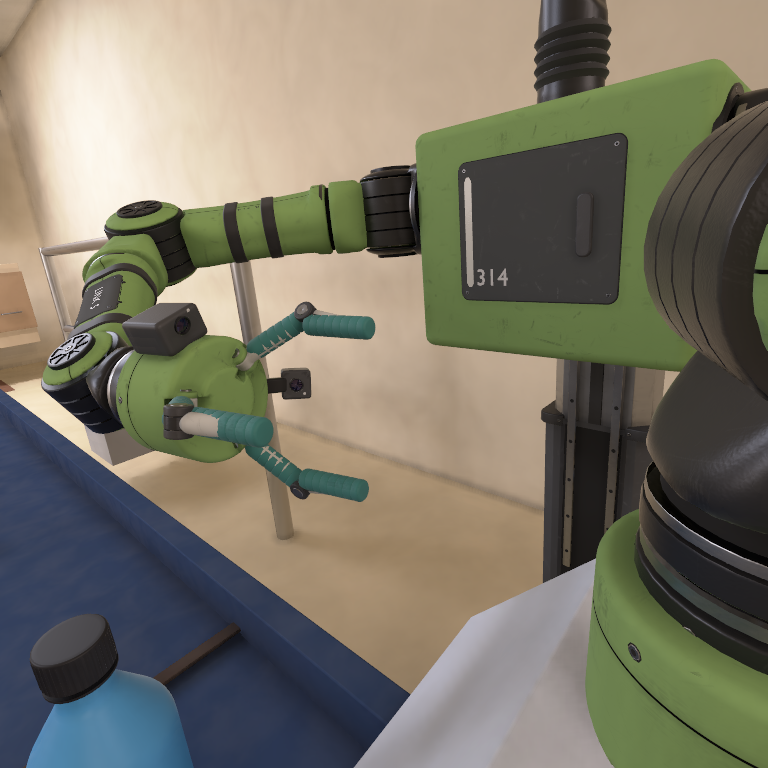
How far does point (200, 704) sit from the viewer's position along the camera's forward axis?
0.430m

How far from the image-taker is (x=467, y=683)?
280 mm

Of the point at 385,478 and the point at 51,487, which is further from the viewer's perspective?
the point at 385,478

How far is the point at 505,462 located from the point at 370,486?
653mm

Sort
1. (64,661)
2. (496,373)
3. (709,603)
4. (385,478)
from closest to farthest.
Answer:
1. (709,603)
2. (64,661)
3. (496,373)
4. (385,478)

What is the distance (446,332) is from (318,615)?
1.302 metres

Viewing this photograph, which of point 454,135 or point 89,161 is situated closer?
point 454,135

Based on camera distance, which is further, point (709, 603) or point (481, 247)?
point (481, 247)

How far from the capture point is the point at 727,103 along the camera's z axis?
334 mm

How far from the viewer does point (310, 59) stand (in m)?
2.159

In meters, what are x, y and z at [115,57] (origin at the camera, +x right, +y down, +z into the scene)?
(-1.888, -2.296, 3.359)

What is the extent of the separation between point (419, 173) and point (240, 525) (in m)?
1.881

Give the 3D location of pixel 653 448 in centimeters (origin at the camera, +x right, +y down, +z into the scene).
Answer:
(6.9, 1.6, 12.2)

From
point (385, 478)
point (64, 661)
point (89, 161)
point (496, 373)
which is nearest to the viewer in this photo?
point (64, 661)

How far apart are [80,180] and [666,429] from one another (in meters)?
5.526

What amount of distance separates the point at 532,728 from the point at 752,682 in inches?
5.54

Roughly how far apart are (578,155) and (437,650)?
1.354 metres

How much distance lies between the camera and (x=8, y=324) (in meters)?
4.662

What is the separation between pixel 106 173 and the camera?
3.997 metres

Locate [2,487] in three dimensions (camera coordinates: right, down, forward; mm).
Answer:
(-711, 193, 890)

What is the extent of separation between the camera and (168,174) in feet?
10.839

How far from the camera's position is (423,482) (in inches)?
89.82

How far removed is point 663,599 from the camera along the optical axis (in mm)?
116
